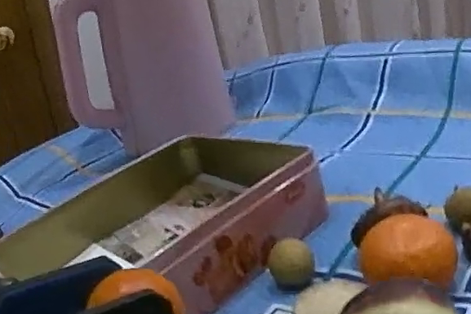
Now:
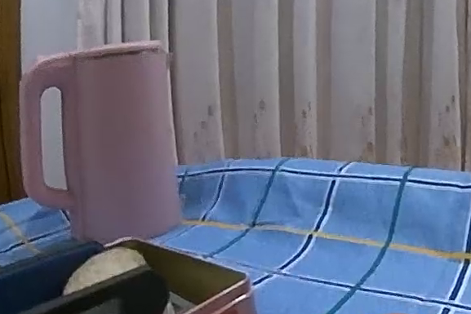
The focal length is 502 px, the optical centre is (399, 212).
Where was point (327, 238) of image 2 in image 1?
[386, 114]
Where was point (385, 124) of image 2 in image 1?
[429, 14]
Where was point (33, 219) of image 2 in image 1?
[85, 145]
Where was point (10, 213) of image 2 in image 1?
[60, 144]
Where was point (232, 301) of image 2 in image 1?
[296, 174]
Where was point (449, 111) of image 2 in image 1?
out of view
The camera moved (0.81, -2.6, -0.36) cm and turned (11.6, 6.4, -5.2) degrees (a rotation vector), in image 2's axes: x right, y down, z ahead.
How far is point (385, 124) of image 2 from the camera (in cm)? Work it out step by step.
Same point in image 1: (429, 14)
Lens distortion: too large to triangulate
Depth ≈ 148.9 cm
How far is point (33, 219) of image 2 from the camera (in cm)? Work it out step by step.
Same point in image 1: (85, 145)
Lens distortion: too large to triangulate
Depth ≈ 48.4 cm
